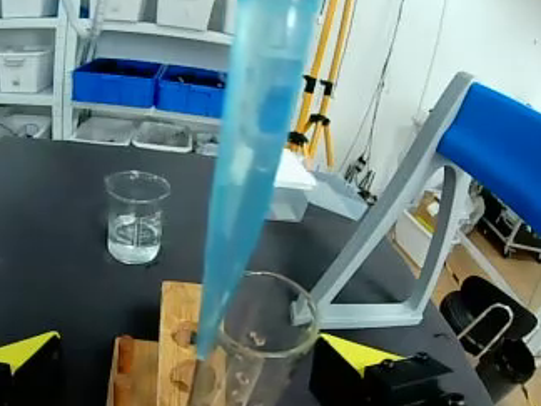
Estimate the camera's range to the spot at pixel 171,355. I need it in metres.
0.177 m or so.
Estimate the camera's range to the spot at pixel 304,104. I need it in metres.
1.687 m or so.
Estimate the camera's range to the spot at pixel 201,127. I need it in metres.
2.162 m or so.
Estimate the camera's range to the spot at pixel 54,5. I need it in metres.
1.381 m or so.
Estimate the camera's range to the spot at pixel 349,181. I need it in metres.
2.693 m or so.
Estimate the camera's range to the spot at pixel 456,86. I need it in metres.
0.252 m or so.
